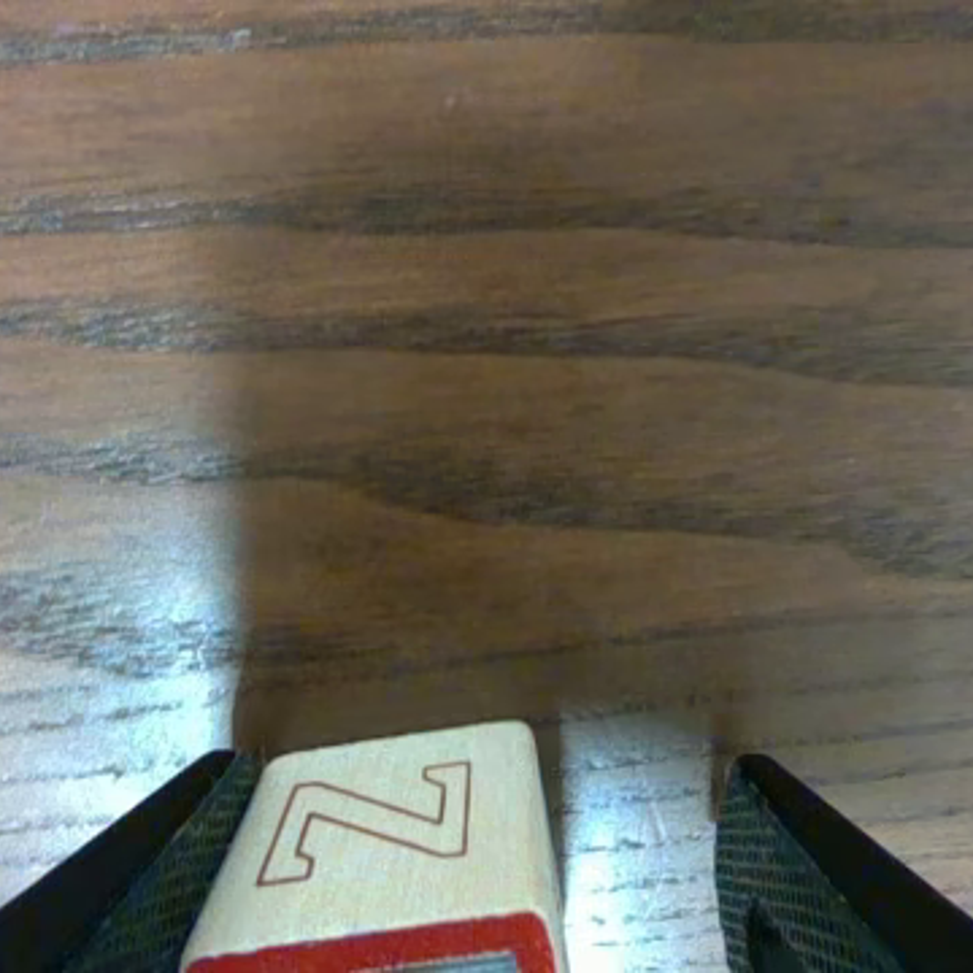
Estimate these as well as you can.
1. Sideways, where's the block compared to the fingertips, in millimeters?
left: 6 mm
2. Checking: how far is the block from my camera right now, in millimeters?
75 mm
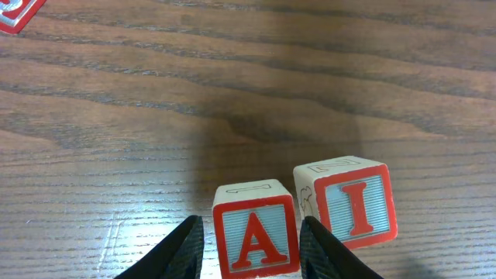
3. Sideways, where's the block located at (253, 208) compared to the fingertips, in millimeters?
right: 2 mm
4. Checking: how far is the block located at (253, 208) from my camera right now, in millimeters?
90 mm
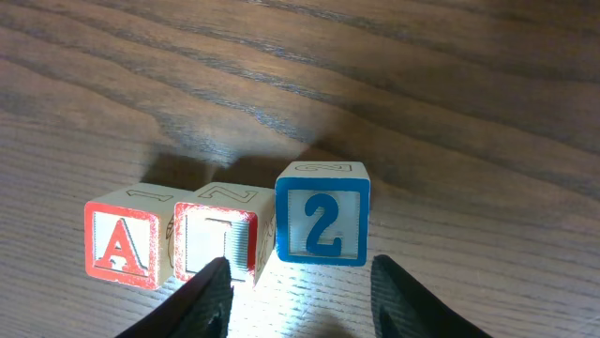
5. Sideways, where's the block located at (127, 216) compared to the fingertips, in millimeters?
left: 59 mm
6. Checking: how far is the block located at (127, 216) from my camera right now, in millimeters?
106 mm
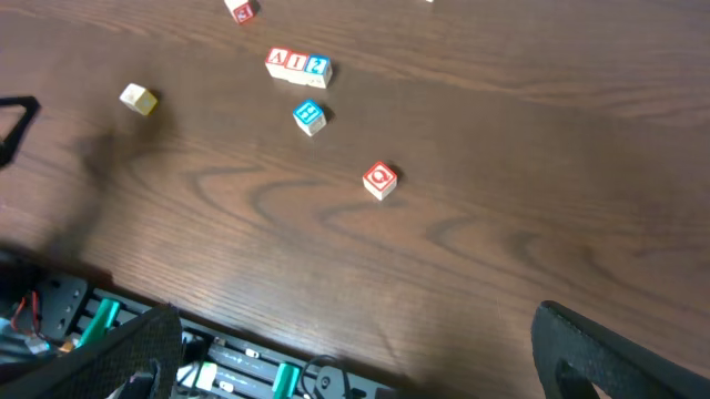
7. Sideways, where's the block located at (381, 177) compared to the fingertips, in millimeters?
right: 33 mm
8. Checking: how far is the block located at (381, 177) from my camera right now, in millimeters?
433 mm
